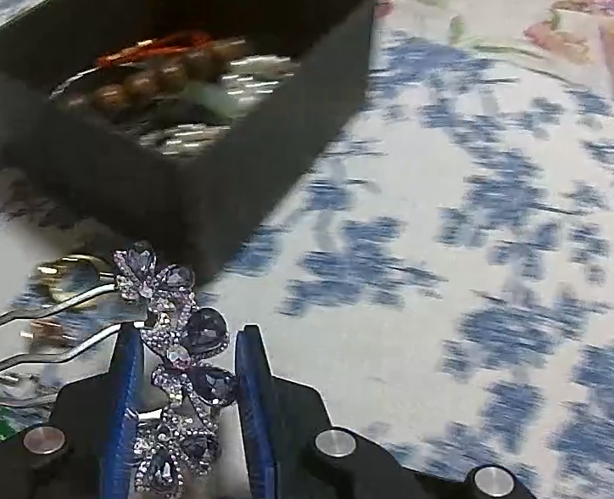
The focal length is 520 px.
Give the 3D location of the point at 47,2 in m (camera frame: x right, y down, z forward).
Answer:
(-0.110, -0.109, 0.191)

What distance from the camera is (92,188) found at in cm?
17.0

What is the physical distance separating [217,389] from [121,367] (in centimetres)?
3.1

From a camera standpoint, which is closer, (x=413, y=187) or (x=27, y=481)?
(x=27, y=481)

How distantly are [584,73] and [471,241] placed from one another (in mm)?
813

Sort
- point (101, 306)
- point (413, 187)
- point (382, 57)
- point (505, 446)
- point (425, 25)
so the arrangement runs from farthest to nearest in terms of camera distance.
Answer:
point (425, 25)
point (382, 57)
point (413, 187)
point (101, 306)
point (505, 446)

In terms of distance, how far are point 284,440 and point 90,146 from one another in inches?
4.34

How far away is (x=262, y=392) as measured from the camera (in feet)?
0.317

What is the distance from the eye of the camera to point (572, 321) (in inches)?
6.76

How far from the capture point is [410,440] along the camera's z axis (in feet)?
0.477

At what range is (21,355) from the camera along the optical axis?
152mm

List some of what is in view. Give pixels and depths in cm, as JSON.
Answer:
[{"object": "silver hair comb", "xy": [184, 388], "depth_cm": 12.1}, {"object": "box", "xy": [125, 184], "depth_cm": 15.3}]

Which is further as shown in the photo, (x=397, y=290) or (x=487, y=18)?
(x=487, y=18)

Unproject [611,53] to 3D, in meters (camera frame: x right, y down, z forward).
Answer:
(0.625, -0.359, 0.857)

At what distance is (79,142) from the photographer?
0.495 feet

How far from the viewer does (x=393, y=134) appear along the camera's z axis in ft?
0.744

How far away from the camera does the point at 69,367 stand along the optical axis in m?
0.151

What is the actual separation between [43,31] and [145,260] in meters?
0.131
